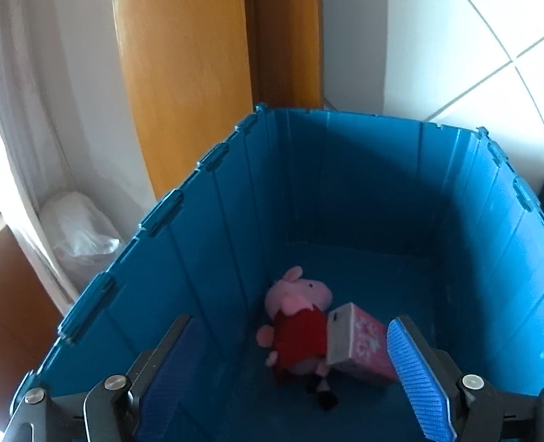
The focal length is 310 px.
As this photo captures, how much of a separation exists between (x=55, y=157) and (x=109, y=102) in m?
0.383

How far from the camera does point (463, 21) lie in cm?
45.0

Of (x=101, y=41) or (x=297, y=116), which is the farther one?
(x=101, y=41)

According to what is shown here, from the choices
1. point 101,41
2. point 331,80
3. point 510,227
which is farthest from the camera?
point 101,41

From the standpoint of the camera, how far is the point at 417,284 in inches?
21.81

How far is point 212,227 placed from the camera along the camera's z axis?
36.2 centimetres

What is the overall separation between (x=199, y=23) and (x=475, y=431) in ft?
2.080

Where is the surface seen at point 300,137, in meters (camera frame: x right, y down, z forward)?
(0.051, -0.154, 0.552)

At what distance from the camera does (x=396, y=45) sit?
537mm

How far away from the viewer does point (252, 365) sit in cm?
45.7

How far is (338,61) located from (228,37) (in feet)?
0.817

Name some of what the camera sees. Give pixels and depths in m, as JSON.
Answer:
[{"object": "plush pig", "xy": [296, 315], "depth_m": 0.434}]

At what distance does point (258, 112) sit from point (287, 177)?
0.508 feet

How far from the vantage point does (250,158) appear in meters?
0.455

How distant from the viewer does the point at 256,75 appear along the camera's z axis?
1.802ft

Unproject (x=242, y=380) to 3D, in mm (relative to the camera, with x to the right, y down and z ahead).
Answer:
(-50, 248, 435)

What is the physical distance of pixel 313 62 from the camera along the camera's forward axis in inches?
20.49

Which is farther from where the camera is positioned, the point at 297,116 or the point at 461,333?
the point at 297,116
